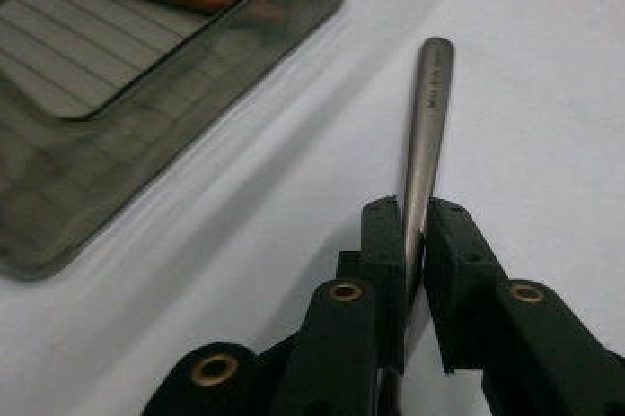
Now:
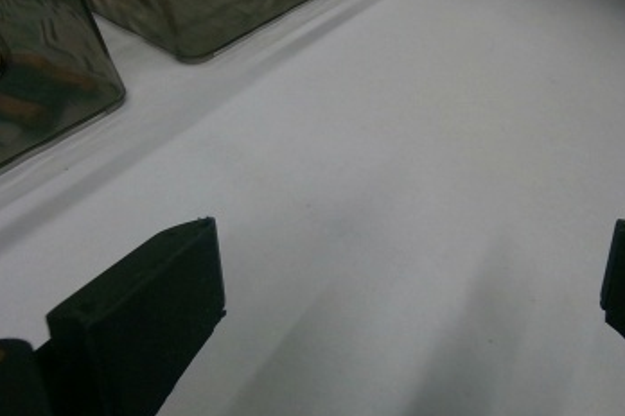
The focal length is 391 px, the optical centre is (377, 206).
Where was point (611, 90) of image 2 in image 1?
out of view
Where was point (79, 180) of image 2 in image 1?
[338, 86]
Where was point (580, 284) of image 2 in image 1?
out of view
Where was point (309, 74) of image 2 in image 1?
out of view
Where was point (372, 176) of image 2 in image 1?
[623, 72]
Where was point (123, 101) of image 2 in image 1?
[342, 1]
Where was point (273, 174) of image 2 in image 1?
[524, 73]
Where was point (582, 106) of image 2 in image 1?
out of view
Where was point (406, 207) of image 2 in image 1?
out of view
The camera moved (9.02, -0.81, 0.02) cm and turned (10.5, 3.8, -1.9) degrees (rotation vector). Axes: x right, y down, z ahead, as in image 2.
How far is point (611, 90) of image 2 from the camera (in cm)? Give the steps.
Same point in image 1: out of view, so can't triangulate
Depth ≈ 22.9 cm
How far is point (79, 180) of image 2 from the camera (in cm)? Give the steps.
Same point in image 1: (338, 86)
Lens distortion: small
Without the rotation = (338, 86) rotated by (-10.5, -3.8, 1.9) degrees = (316, 159)
Parallax in x = 316 - 79 = 237 px
Pixels from centre = 316 - 377 = -61 px
Depth = (focal length * move right - pixels from centre * move ahead) / parallax = (391 * 9.02 - (-61) * 0.02) / 237 = (3526.82 - (-1.22)) / 237 = 3528.04 / 237 = 14.9 cm
